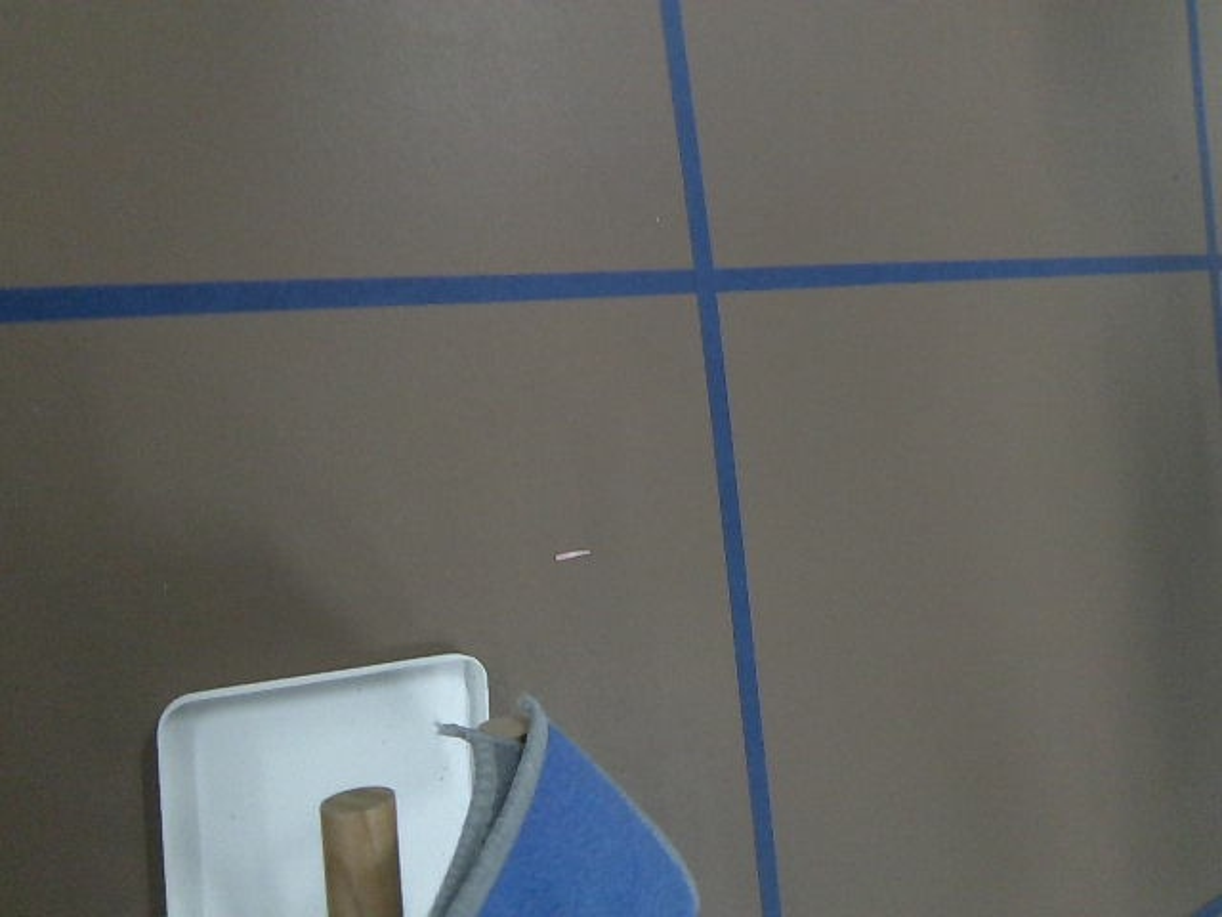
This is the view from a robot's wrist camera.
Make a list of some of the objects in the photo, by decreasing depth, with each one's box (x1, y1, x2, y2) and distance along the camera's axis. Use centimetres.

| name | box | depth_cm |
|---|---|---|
| white tray | [158, 655, 489, 917] | 29.2 |
| wooden cylinder | [321, 787, 403, 917] | 17.8 |

